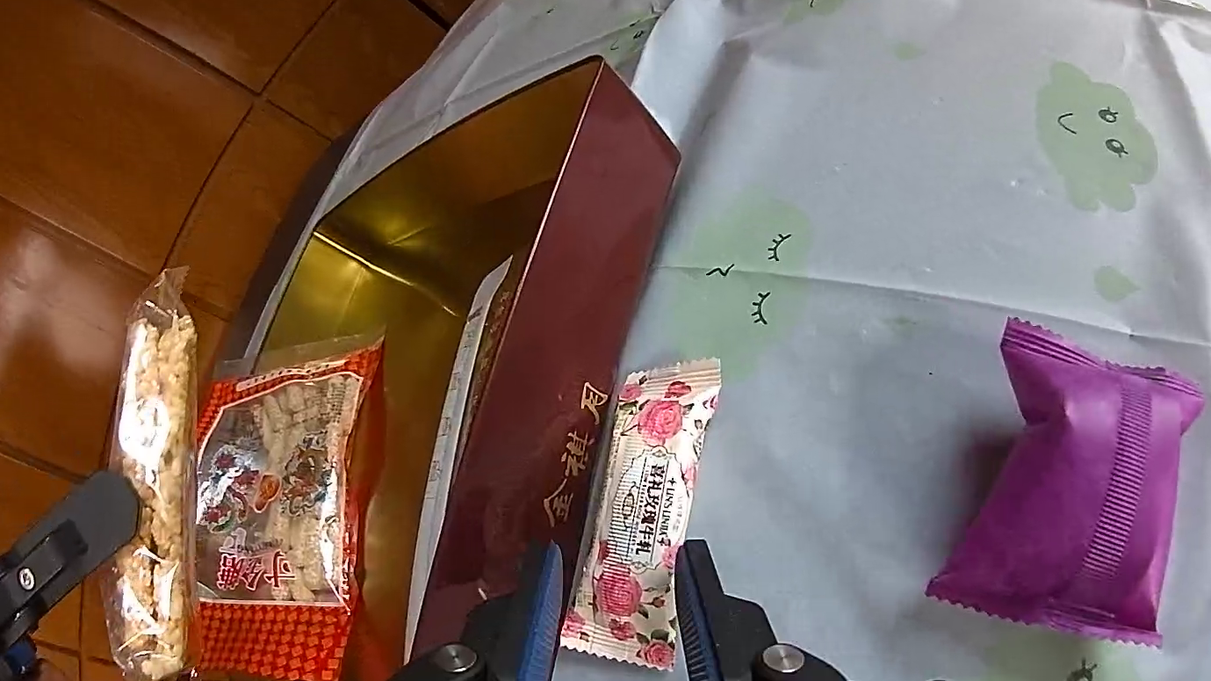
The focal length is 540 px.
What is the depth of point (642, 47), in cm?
23.0
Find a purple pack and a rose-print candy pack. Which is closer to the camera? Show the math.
Purple pack: at (1065, 544), depth ≈ 7.1 cm
Rose-print candy pack: at (621, 616), depth ≈ 13.3 cm
Compare the depths: 7.1 < 13.3
Closer to the camera: purple pack
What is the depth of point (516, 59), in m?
0.340
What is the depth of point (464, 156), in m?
0.234
